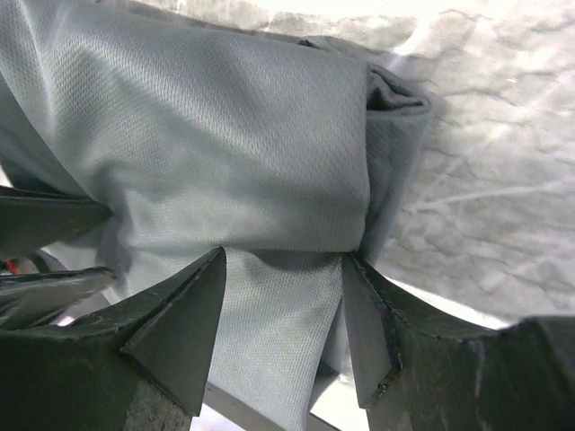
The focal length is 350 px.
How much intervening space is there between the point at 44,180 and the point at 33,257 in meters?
0.252

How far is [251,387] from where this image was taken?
189mm

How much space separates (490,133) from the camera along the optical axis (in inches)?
3.83

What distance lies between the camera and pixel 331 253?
14.5cm

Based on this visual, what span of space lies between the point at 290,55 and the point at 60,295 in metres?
0.163

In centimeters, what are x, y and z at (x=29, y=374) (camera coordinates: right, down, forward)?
(-3.5, 2.1, 4.5)

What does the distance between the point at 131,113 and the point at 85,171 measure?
2.14 inches

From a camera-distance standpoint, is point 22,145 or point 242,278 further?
point 22,145

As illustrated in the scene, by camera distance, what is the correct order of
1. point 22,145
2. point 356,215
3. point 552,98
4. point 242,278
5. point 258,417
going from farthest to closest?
point 258,417
point 22,145
point 242,278
point 356,215
point 552,98

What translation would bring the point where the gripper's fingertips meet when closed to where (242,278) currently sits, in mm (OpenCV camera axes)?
(-19, 12, 13)

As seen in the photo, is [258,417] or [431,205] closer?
[431,205]

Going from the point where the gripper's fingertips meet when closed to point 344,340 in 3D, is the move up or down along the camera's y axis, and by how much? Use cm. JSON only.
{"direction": "down", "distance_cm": 4.7}

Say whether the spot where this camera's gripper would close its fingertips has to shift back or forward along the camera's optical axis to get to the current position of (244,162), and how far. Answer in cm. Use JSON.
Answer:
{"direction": "back", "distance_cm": 3.4}

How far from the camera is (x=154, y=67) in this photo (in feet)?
0.371

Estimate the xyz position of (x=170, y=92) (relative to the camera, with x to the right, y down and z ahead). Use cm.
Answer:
(-4.0, -3.9, 11.3)

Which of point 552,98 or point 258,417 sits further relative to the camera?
point 258,417

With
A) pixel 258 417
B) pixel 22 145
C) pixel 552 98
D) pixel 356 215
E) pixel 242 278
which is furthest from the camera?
pixel 258 417

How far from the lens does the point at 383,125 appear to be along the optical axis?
0.105 metres

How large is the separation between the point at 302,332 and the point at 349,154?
0.094 m

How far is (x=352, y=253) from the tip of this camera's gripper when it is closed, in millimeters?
31

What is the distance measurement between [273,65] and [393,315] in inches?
3.07

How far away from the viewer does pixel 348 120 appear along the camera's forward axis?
0.101m

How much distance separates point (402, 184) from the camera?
0.116 metres

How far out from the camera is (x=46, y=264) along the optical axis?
0.386 metres

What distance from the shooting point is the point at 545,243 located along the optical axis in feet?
0.351

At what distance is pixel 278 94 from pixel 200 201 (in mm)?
63

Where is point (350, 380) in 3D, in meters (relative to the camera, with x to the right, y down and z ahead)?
(0.033, 0.100, 0.209)
